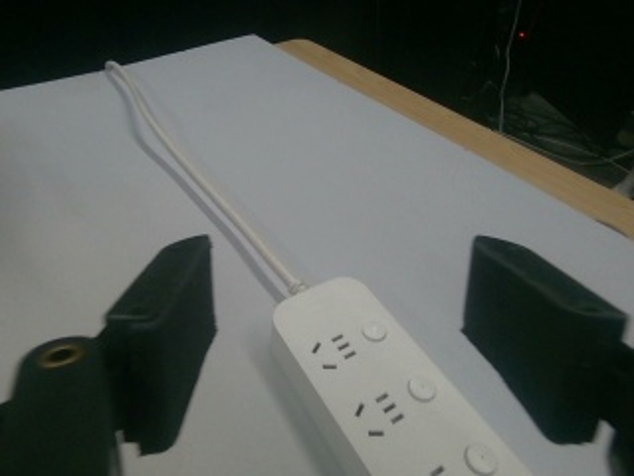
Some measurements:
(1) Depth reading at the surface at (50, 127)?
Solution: ~43.2cm
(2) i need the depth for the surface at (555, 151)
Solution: ~177.3cm
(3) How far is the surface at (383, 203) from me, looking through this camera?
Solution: ~39.9cm
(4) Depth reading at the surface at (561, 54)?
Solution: ~171.3cm
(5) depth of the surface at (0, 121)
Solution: ~43.0cm
